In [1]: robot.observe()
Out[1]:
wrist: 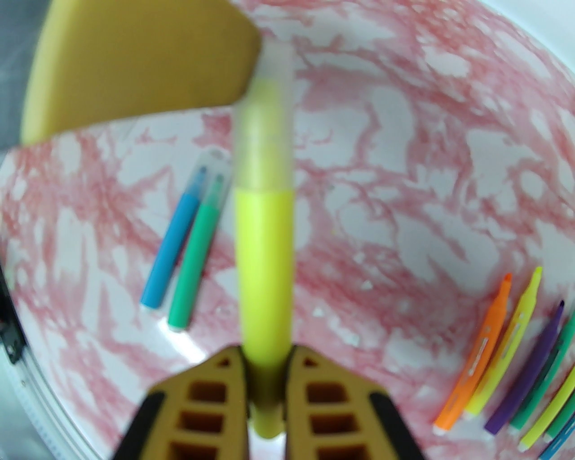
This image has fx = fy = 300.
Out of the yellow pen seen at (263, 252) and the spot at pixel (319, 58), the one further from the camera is the spot at pixel (319, 58).
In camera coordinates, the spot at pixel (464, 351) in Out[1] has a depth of 6.1 inches.
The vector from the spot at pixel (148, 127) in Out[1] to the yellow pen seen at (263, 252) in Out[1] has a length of 9.9 inches.
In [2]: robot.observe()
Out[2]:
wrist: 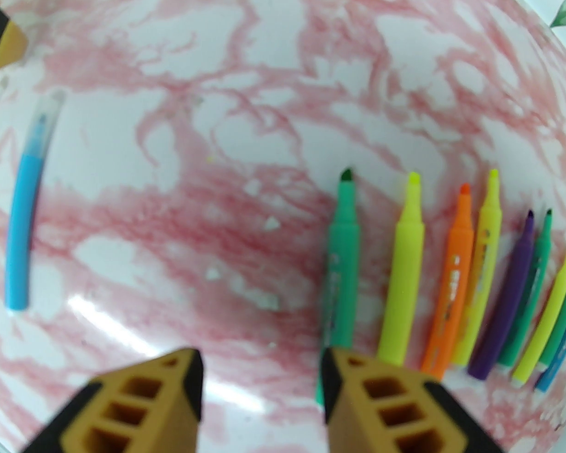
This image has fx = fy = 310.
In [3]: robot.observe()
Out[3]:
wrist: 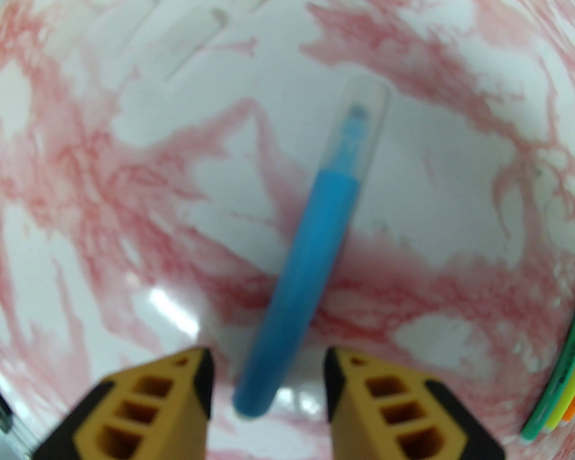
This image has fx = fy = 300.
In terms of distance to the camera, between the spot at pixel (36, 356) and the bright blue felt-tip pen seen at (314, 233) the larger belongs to the spot at pixel (36, 356).
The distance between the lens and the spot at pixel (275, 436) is 4.1 inches.
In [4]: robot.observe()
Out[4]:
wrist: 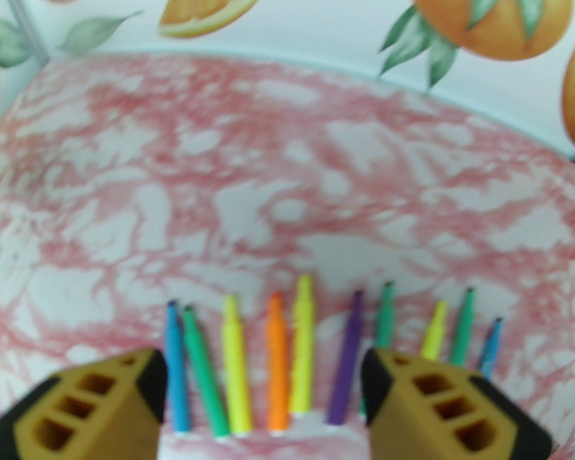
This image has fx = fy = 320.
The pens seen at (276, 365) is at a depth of 9.1 inches.
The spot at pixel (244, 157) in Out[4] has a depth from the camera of 13.1 inches.
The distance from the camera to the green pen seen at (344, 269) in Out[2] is 5.4 inches.
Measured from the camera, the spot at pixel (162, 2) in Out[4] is 14.9 inches away.
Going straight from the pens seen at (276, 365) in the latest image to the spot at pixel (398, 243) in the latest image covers 6.2 inches.
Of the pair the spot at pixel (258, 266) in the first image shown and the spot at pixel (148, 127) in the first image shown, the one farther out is the spot at pixel (148, 127) in the first image shown.
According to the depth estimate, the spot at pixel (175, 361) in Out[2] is 3.1 inches from the camera.
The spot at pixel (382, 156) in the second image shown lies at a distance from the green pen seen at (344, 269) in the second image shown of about 2.4 inches.
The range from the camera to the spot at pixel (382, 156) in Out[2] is 6.0 inches.
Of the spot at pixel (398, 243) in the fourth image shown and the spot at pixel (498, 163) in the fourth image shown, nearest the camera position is the spot at pixel (398, 243) in the fourth image shown.
